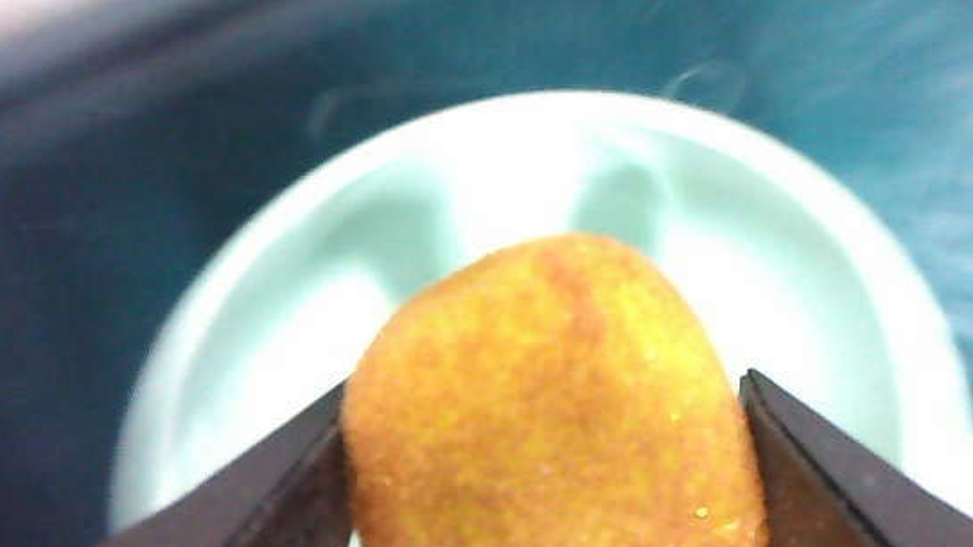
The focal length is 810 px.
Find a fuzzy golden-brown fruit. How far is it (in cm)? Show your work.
Position in the image: (550, 440)
Edges: (352, 461), (745, 422)
Size in the image = sqrt((745 - 352)^2 + (461 - 422)^2) = 395 px
Actual size: about 5.2 cm
Distance = focal length * actual size / size in the image = 810 * 5.2 / 395 = 10.7 cm
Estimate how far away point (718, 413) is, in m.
0.110
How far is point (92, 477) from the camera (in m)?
0.166
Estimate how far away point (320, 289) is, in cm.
16.7
